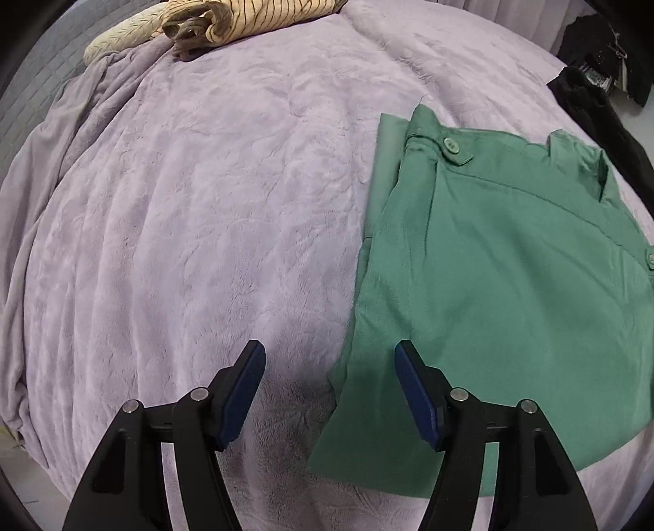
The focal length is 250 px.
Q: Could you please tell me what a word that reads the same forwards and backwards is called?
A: A palindrome
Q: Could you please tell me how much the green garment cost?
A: I can't tell its price from a photo.
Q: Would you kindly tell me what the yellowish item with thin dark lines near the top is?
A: A folded or rolled patterned fabric
Q: Depth of the point at column 231, row 148 minus depth of the point at column 313, row 400? Roughly is fine.
A: 0.07m
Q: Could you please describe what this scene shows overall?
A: Two dark gripper devices reach in from the bottom toward a soft, pale purple surface. A green garment with buttons lies on the right, and a patterned yellowish fabric sits at the top. Some black items are visible in the upper right corner.
Q: How far is the point at column 313, row 400 to the plush lilac blanket at pixel column 184, row 225? Roughly is fine.
A: 0.17m
